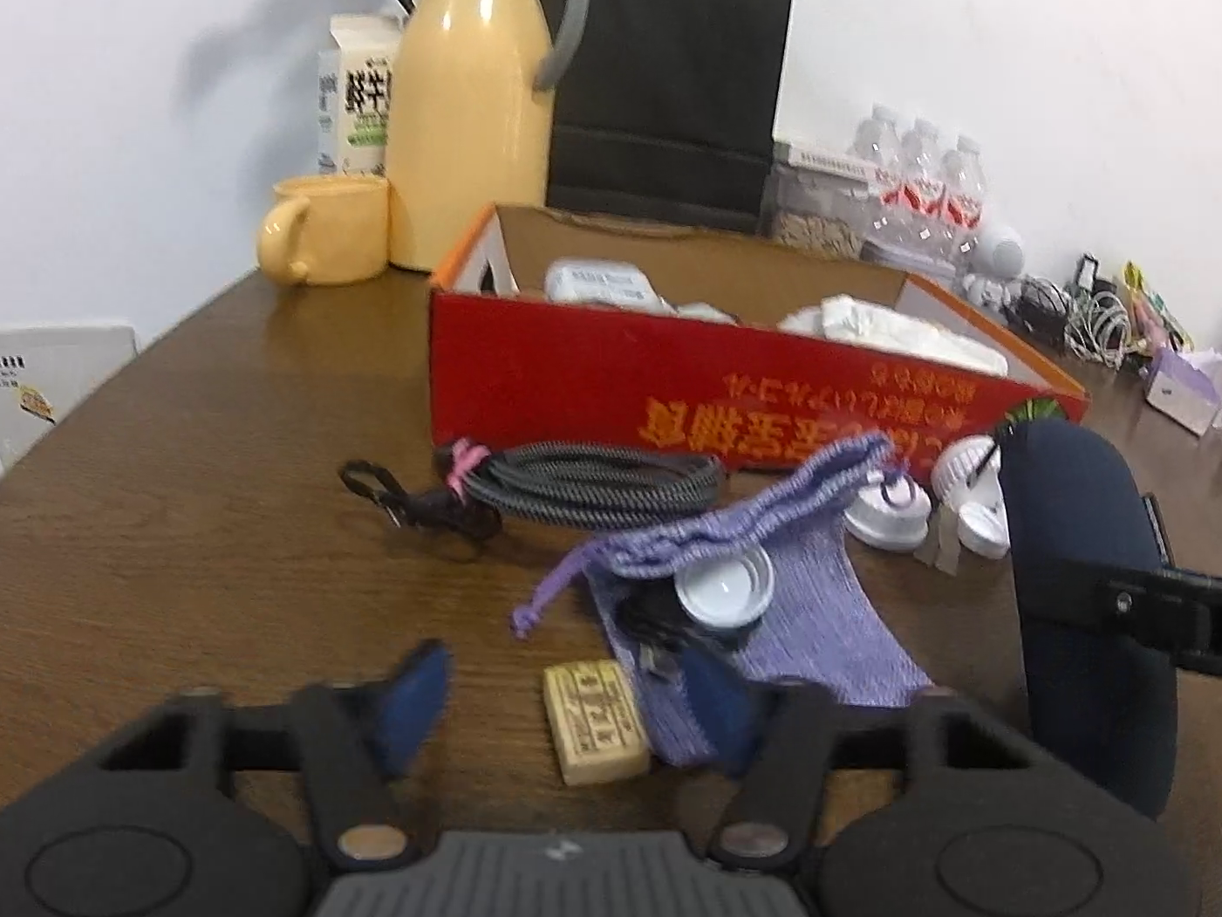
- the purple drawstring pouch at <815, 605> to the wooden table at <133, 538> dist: 24.8 cm
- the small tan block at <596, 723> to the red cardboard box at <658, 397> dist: 14.3 cm
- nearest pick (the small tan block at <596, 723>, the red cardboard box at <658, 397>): the small tan block
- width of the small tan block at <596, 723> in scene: 2.3 cm
